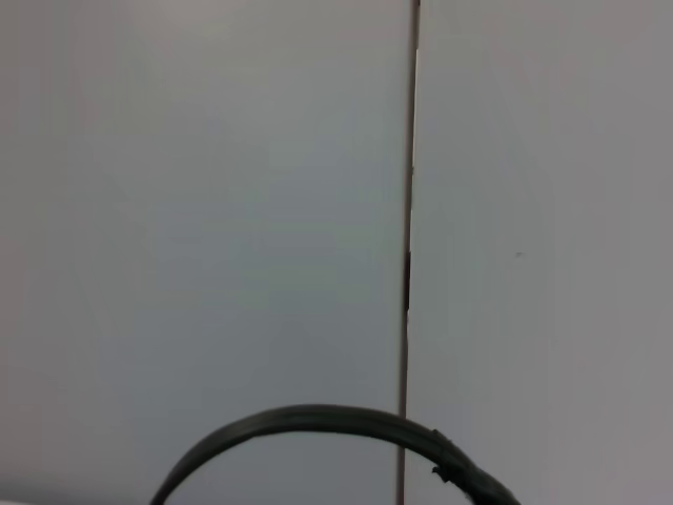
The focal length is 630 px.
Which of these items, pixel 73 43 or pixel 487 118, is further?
pixel 73 43

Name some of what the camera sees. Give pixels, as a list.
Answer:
- handle (317, 424)

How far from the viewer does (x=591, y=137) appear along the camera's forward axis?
42.9 centimetres

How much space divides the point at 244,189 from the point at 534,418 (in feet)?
0.877

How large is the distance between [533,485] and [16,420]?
1.360 ft

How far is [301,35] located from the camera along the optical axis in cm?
48.4

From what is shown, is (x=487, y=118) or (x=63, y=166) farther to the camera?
(x=63, y=166)

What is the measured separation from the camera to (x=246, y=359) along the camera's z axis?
1.601 ft

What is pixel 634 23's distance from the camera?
0.425 meters

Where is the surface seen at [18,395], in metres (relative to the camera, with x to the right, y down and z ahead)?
(-0.271, 0.118, 0.537)

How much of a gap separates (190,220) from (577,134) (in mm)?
292

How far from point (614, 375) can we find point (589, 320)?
0.039 m

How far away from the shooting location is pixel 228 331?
1.614ft

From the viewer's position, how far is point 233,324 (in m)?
0.491

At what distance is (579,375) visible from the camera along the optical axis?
1.399ft

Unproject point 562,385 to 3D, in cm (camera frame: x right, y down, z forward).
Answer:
(14.6, 8.8, 42.9)

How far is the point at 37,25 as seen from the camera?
53.8 centimetres
